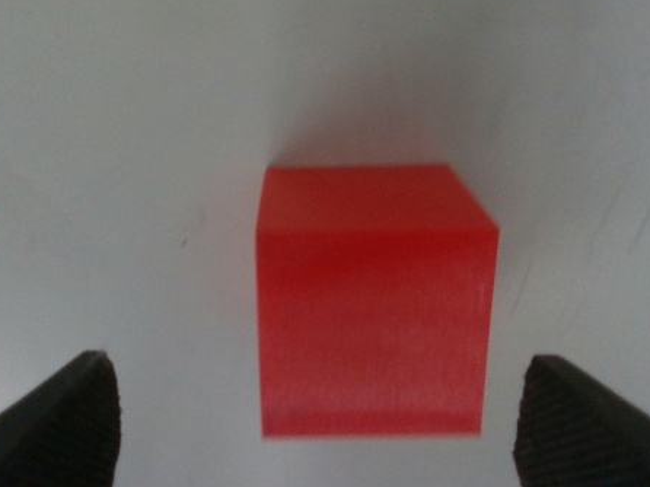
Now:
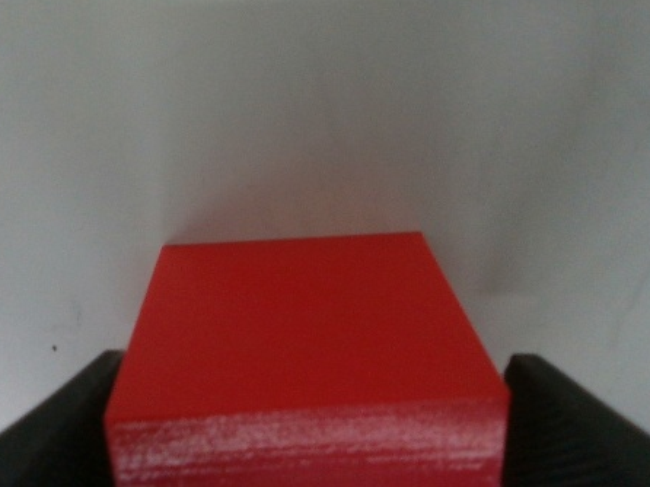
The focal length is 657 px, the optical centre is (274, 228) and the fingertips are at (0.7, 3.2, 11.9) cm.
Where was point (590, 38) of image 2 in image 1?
[571, 26]
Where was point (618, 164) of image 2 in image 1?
[590, 117]
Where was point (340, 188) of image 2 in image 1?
[392, 130]
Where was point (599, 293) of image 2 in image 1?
[577, 215]
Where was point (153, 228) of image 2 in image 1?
[260, 155]
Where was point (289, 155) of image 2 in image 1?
[358, 105]
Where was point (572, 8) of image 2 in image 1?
[558, 5]
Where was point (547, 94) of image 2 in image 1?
[540, 65]
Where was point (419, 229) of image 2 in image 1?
[447, 161]
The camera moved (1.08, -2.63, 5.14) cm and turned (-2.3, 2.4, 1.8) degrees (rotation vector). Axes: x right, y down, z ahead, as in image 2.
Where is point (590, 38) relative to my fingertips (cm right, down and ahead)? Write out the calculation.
Match in image 1: (571, 26)
Lens distortion: small
Corrected for the turn = (571, 26) rotated by (2.3, -2.4, -1.8) degrees = (535, -8)
Shift in x = 535 - 590 = -55 px
Pixels from centre = 535 - 274 = 261 px
Depth = (focal length * move right - pixels from centre * move ahead) / shift = (657 * 1.08 - 261 * 5.14) / (-55) = (709.56 - 1341.54) / (-55) = -631.98 / (-55) = 11.5 cm
Right of the camera = (x - centre x) * depth / focal length = (590 - 274) * 11.5 / 657 = 5.5 cm
Down from the camera = (y - centre y) * depth / focal length = (38 - 228) * 11.5 / 657 = -3.3 cm
Offset = (right, down, depth) - fingertips = (5.5, -3.3, 11.5) - (0.7, 3.2, 11.9) = (4.8, -6.5, -0.4) cm
Between the fingers? no
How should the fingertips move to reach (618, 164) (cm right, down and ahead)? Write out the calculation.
Match in image 1: (590, 117)
Lens distortion: small
Corrected for the turn = (590, 117) rotated by (2.3, -2.4, -1.8) degrees = (555, 83)
Shift in y = 83 - 164 = -81 px
Pixels from centre = 83 - 228 = -145 px
Depth = (focal length * move down - pixels from centre * move ahead) / shift = (657 * (-2.63) - (-145) * 5.14) / (-81) = (-1727.91 - (-745.3)) / (-81) = -982.61 / (-81) = 12.1 cm
Right of the camera = (x - centre x) * depth / focal length = (618 - 274) * 12.1 / 657 = 6.3 cm
Down from the camera = (y - centre y) * depth / focal length = (164 - 228) * 12.1 / 657 = -1.2 cm
Offset = (right, down, depth) - fingertips = (6.3, -1.2, 12.1) - (0.7, 3.2, 11.9) = (5.6, -4.4, 0.2) cm
Between the fingers? no
